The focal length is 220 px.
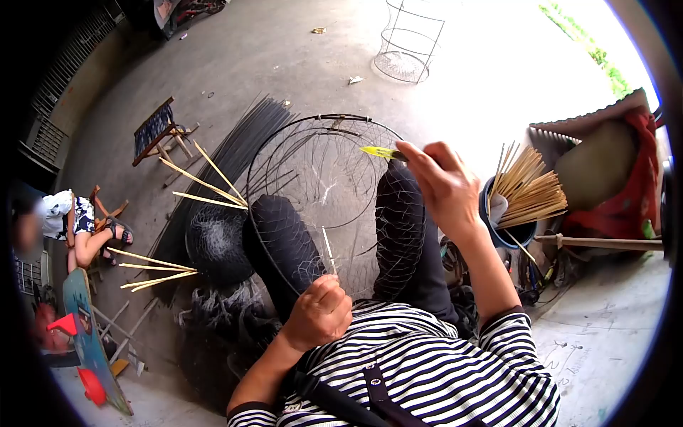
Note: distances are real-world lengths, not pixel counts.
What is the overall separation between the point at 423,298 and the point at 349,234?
446 millimetres

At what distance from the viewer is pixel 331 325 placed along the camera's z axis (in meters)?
0.27

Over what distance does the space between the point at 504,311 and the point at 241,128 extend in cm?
117.8

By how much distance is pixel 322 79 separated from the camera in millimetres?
1026

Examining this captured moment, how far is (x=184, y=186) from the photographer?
876mm

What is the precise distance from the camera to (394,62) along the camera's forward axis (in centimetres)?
100.3

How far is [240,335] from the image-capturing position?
1.871ft

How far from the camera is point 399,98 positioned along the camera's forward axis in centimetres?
98.5

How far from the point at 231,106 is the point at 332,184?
802 millimetres

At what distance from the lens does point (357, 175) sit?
75.9cm

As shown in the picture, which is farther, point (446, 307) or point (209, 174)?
point (209, 174)

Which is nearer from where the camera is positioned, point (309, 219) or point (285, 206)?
point (285, 206)

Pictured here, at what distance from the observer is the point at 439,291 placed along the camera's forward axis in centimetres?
40.4

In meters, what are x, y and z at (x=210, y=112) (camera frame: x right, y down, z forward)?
(-0.772, -0.580, 1.004)

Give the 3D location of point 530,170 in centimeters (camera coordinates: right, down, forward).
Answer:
(61.6, -13.9, 51.8)

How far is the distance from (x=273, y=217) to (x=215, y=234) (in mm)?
451

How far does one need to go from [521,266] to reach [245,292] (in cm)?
118.3

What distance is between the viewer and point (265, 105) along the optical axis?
967 millimetres

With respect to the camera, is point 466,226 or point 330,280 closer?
point 466,226

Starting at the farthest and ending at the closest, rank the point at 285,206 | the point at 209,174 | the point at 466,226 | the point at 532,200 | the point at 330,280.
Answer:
the point at 209,174
the point at 532,200
the point at 285,206
the point at 330,280
the point at 466,226

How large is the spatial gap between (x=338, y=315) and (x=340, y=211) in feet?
1.78

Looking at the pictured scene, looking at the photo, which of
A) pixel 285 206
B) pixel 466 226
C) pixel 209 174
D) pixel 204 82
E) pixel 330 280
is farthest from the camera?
pixel 204 82

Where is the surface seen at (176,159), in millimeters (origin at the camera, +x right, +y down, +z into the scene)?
(-941, -304, 948)
